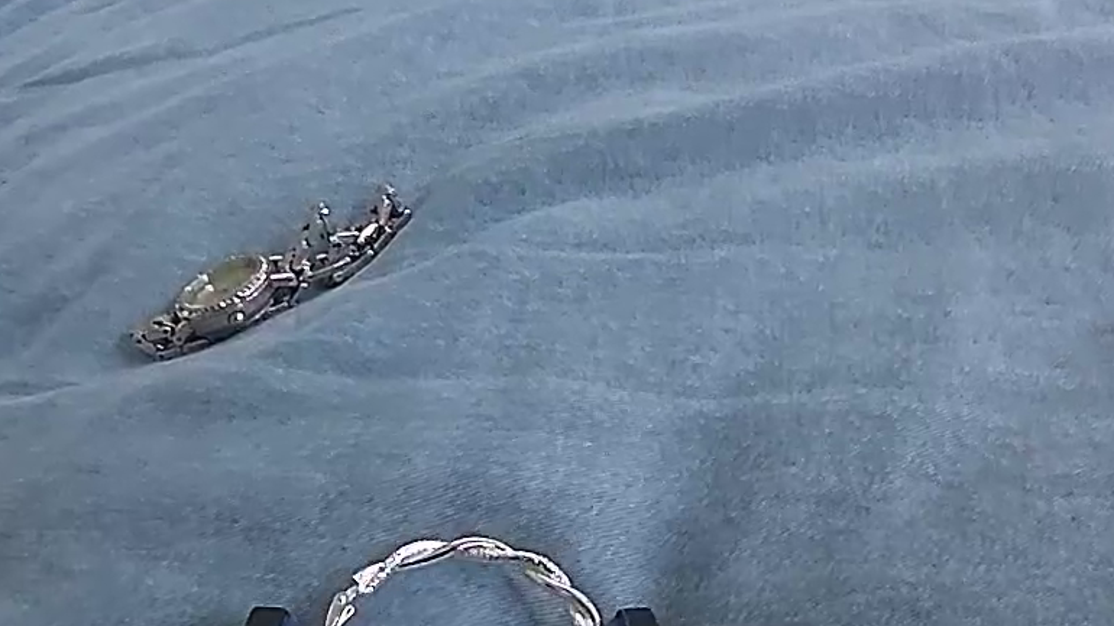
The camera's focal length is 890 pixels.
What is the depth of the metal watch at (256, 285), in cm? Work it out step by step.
Physical size ≈ 6.6 cm
Edge pixels: (142, 349), (402, 204)
Size in pixels = √((402 − 142)² + (349 − 204)²) = 298 px
Depth = focal length × physical size ÷ size in pixels = 890 × 6.6 ÷ 298 = 19.7 cm
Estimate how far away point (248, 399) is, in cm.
16.1
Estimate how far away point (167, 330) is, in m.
0.186
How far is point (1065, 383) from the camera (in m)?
0.123
